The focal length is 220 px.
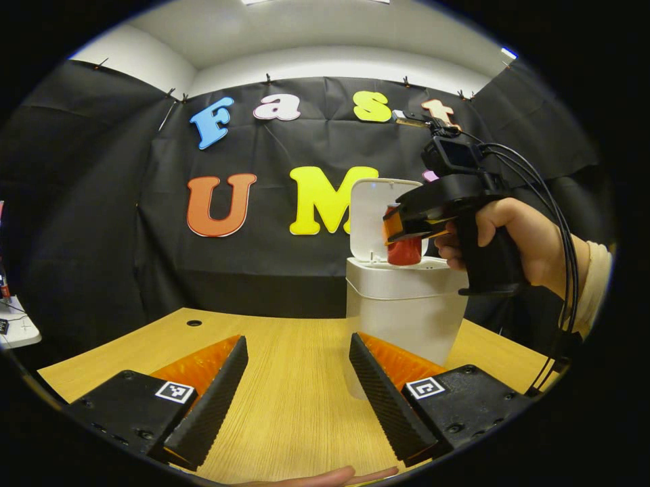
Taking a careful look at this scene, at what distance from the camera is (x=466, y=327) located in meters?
0.570

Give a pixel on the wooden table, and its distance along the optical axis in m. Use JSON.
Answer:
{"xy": [288, 406], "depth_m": 0.263}

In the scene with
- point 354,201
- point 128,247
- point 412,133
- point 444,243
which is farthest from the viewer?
point 412,133

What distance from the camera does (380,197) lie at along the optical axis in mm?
450

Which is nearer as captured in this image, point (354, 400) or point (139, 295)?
point (354, 400)

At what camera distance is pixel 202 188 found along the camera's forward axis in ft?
2.393

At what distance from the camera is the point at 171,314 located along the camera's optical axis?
0.588m

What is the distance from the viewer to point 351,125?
2.761ft

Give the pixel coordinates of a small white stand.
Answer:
(14, 329)

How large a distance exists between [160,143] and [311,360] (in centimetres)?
115.4

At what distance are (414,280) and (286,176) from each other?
0.681 meters

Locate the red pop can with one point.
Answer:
(404, 251)

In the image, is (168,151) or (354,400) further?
(168,151)

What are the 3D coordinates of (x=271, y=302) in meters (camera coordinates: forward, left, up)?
(0.737, 0.189, -0.243)

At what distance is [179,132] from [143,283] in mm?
799

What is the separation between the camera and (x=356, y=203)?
44.8 centimetres

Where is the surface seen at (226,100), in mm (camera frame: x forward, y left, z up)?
(774, 459, 826)

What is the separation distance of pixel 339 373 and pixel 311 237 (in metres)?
0.528

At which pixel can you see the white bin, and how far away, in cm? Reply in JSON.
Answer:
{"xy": [400, 307], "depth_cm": 26.4}

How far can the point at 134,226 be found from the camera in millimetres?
638

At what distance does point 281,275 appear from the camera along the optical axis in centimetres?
74.5
